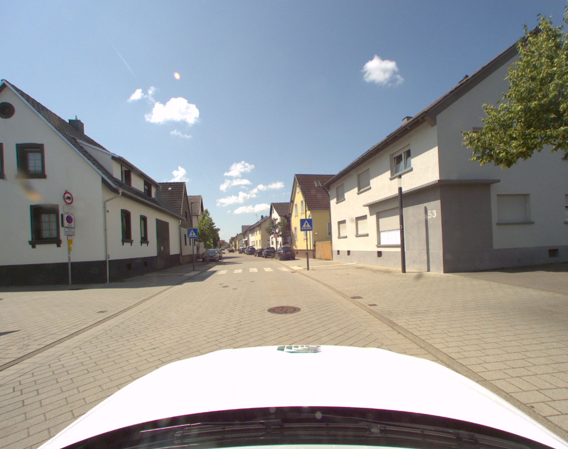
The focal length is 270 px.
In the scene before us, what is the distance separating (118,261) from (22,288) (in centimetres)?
377

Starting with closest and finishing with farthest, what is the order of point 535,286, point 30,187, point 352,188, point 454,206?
point 535,286 < point 454,206 < point 30,187 < point 352,188

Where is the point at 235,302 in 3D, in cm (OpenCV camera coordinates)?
(-130, 210, 718)

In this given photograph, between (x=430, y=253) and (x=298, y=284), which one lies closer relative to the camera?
(x=298, y=284)

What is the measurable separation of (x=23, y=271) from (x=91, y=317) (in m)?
9.60

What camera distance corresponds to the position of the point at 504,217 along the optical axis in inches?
455

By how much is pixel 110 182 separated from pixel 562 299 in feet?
54.7

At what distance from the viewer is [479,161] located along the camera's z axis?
5.75 meters

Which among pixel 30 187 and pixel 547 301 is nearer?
pixel 547 301

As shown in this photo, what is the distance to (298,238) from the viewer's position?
33.1 m

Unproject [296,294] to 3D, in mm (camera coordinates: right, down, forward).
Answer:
(389, 2126, 8053)

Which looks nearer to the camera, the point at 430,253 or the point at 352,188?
the point at 430,253

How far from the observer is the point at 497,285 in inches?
303

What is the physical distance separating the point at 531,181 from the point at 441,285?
316 inches

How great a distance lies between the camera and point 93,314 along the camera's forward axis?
6.91 metres

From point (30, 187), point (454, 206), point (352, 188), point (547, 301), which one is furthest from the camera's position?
point (352, 188)

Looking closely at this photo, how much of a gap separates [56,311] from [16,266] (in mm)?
8333

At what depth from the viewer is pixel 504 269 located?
10722 mm

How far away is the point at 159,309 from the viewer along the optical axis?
706 cm

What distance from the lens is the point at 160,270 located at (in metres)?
21.2

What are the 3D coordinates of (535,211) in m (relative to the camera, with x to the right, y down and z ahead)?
(11.29, -0.56, 11.58)

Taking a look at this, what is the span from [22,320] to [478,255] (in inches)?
601

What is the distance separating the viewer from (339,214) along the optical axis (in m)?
22.1
